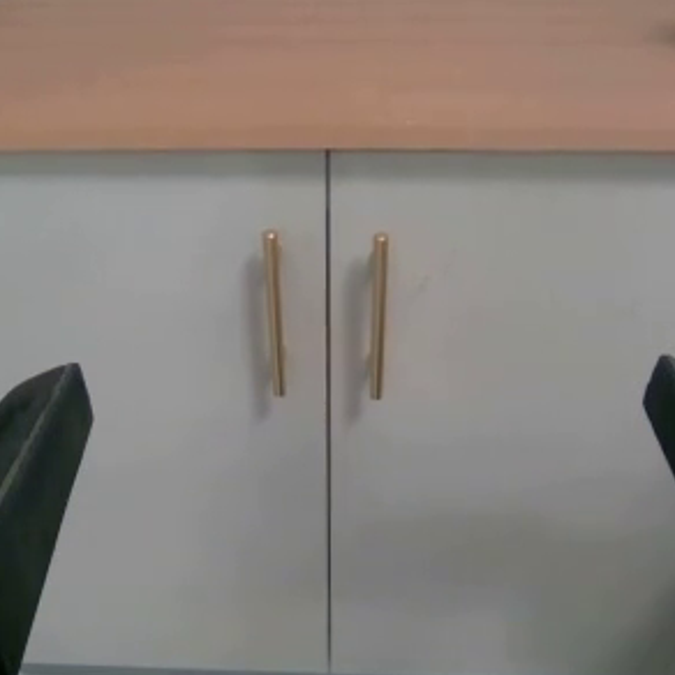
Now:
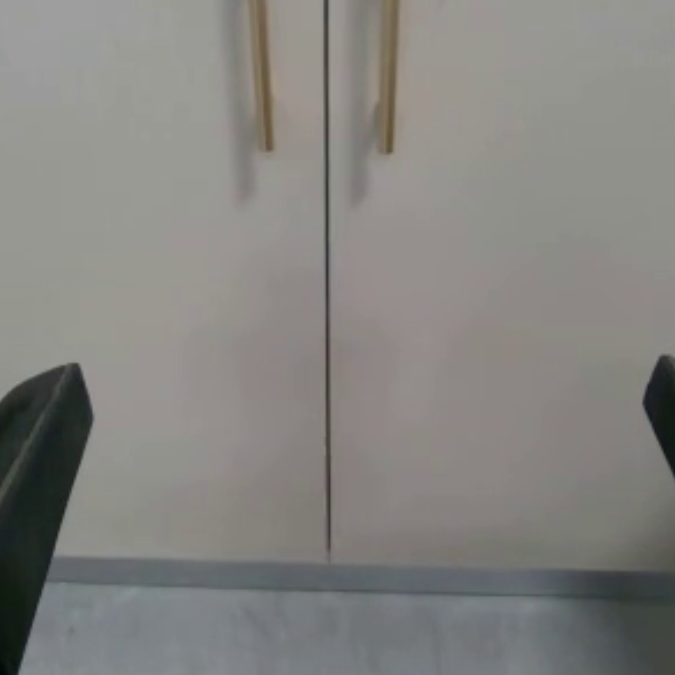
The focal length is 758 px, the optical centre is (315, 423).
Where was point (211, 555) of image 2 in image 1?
[227, 666]
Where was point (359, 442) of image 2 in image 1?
[355, 586]
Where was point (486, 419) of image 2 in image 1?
[462, 571]
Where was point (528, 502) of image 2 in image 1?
[499, 631]
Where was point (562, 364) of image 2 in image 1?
[526, 533]
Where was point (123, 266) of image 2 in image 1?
[159, 461]
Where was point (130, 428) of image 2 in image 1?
[161, 573]
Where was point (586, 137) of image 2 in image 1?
[540, 381]
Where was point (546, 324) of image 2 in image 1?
[511, 506]
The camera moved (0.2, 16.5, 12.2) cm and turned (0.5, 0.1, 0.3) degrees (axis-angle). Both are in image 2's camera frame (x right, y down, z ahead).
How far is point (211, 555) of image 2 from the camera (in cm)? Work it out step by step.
In image 1: (227, 666)
Lens distortion: small
With the camera's turn undone = (227, 666) rotated by (-0.5, -0.1, -0.3) degrees = (227, 674)
Shift in y = 674 - 555 = 119 px
Pixels from centre = 674 - 423 = 251 px
Depth = (focal length · move down - pixels from centre · move ahead) / shift = (758 · 16.5 - 251 · 12.2) / 119 = (12507 - 3062.2) / 119 = 9444.8 / 119 = 79.4 cm
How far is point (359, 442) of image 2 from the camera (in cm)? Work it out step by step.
In image 1: (355, 586)
Lens distortion: small
With the camera's turn undone = (355, 586) rotated by (-0.5, -0.1, -0.3) degrees = (355, 593)
Shift in y = 593 - 442 = 151 px
Pixels from centre = 593 - 423 = 170 px
Depth = (focal length · move down - pixels from centre · move ahead) / shift = (758 · 16.5 - 170 · 12.2) / 151 = (12507 - 2074) / 151 = 10433 / 151 = 69.1 cm
